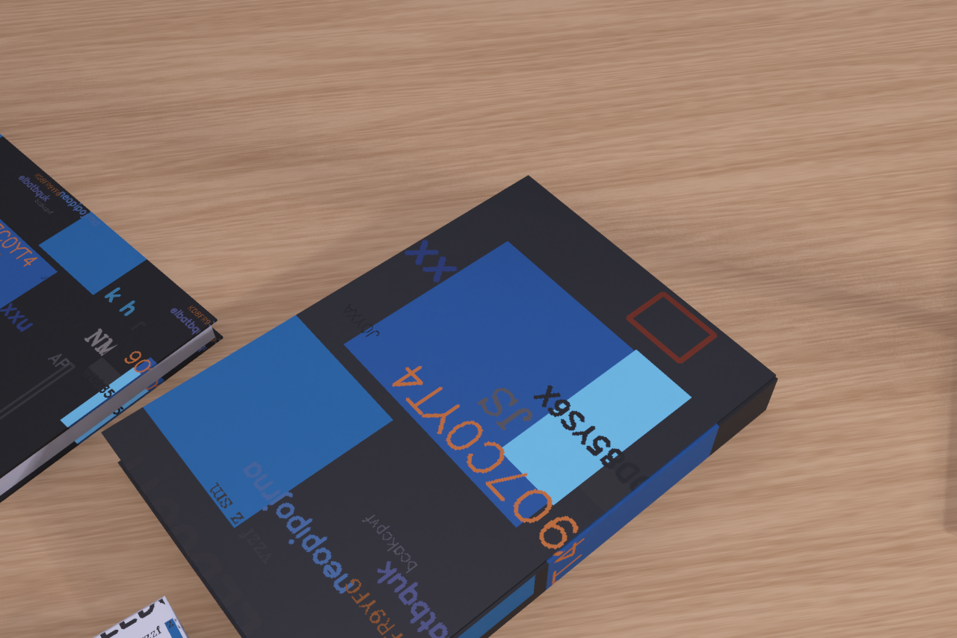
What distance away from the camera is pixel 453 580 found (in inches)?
11.03

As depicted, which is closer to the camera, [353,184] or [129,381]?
[129,381]

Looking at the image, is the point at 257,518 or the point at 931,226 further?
the point at 931,226

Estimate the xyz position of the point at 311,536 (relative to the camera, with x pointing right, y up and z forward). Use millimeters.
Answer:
(-47, -61, 288)

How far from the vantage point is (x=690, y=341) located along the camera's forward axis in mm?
330

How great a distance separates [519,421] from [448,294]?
0.055 m

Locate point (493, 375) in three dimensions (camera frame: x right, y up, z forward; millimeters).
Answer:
(5, -18, 322)

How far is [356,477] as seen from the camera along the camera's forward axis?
0.300 metres

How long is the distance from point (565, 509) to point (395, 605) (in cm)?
5.5

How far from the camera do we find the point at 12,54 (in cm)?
45.2

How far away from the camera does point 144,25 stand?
46.5 cm

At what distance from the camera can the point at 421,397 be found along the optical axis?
317 mm

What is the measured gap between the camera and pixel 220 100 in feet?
1.420

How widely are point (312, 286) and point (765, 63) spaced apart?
0.222 metres

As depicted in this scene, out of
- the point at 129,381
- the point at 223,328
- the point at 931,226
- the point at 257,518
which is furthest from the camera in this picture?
the point at 931,226

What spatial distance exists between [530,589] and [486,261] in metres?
0.115

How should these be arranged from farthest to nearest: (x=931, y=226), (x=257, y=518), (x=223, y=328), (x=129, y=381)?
1. (x=931, y=226)
2. (x=223, y=328)
3. (x=129, y=381)
4. (x=257, y=518)

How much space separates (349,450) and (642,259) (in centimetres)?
13.5

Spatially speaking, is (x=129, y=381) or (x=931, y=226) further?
(x=931, y=226)

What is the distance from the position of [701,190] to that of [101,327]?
22.5cm

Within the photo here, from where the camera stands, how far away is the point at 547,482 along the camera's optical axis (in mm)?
299

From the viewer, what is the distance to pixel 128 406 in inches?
13.28

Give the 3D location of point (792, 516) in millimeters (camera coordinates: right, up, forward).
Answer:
(95, -60, 312)
